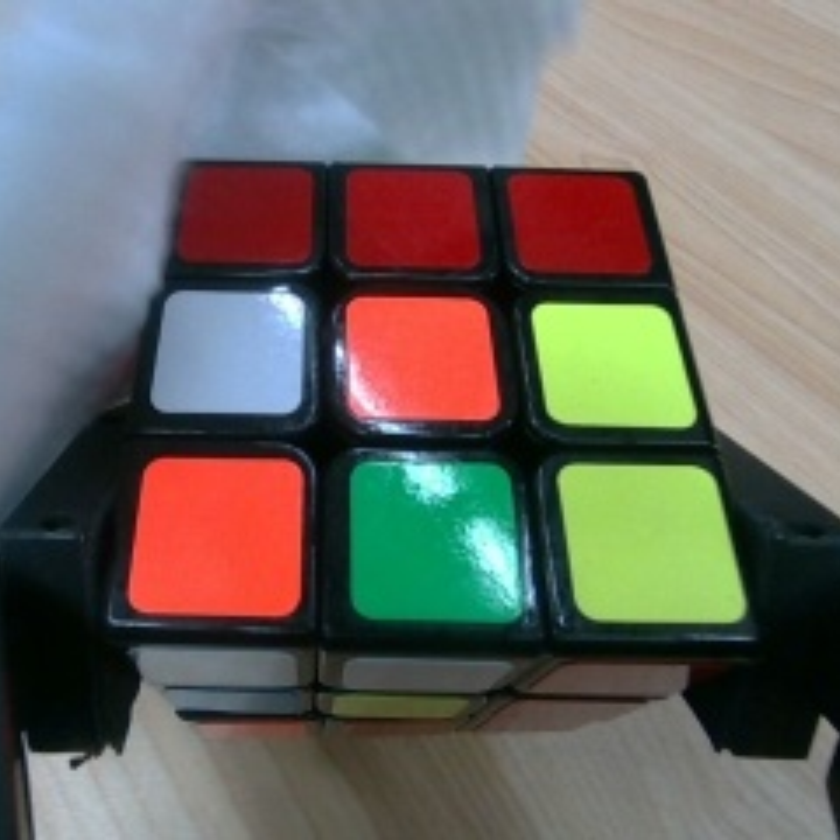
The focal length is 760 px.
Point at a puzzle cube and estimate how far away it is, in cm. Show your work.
Location: (414, 404)
Edge pixels: (134, 448), (715, 448)
Apparent size = 715 - 134 = 581 px
Physical size ≈ 4.8 cm
Depth = focal length × physical size / apparent size = 760 × 4.8 / 581 = 6.3 cm
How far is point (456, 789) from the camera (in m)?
0.136
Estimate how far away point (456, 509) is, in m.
0.060
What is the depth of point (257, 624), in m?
0.056
